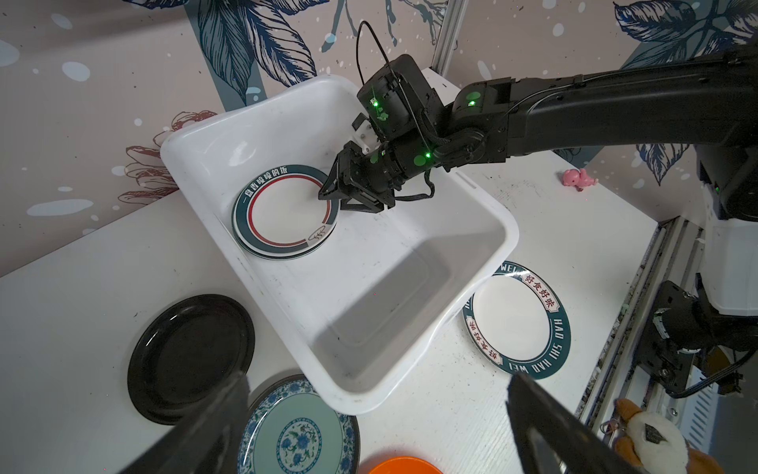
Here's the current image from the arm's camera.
From the wrist camera view, how far is the black plate at <190, 356> from the fingertips in cm? Leave out the unit.
38.5
Going 26 centimetres along the direction the fingers point: short of the plastic bin at <369, 254> still?
Yes.
How big is the sideways gap from the hand to the plastic bin at <369, 254>, and which way in cm? Leave out the unit. Positive means left.
0.8
